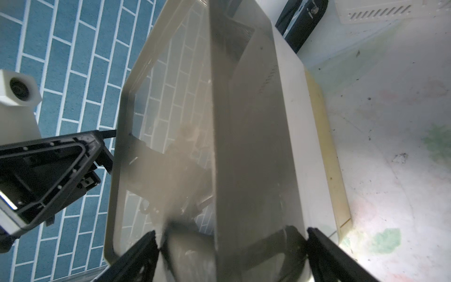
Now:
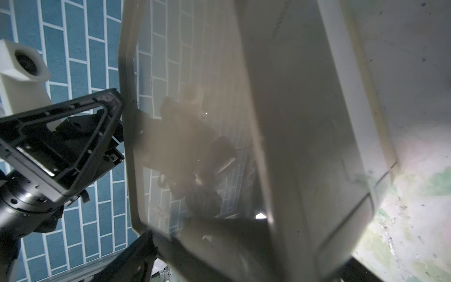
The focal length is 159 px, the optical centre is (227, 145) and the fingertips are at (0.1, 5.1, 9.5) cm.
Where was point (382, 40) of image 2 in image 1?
[342, 116]
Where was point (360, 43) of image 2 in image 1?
[326, 115]
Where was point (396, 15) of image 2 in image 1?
[352, 100]
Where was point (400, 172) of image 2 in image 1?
[353, 228]
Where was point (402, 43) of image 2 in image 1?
[355, 122]
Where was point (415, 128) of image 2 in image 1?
[364, 191]
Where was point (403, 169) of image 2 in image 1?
[355, 225]
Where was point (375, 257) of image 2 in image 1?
out of view
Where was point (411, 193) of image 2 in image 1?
[360, 247]
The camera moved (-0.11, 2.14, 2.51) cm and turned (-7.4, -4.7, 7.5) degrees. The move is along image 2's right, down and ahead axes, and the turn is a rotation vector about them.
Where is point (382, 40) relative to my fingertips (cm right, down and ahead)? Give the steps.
Same point in image 1: (342, 116)
Lens distortion: small, but non-square pixels can throw off triangulation
Estimated depth ≈ 17.3 cm
Right of the camera ≈ 17.0 cm
Down from the camera ≈ -10.8 cm
From the fingertips = (right, down, depth) − fingertips = (17.0, -10.8, 17.3) − (0.1, 5.1, 9.5) = (16.9, -15.9, 7.8) cm
Between the fingers? no
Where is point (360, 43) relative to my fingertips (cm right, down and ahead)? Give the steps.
Same point in image 1: (326, 115)
Lens distortion: small, but non-square pixels can throw off triangulation
Estimated depth ≈ 18.7 cm
Right of the camera ≈ 15.7 cm
Down from the camera ≈ -11.3 cm
From the fingertips = (right, down, depth) − fingertips = (15.7, -11.3, 18.7) − (0.1, 5.1, 9.5) = (15.6, -16.4, 9.2) cm
Between the fingers? no
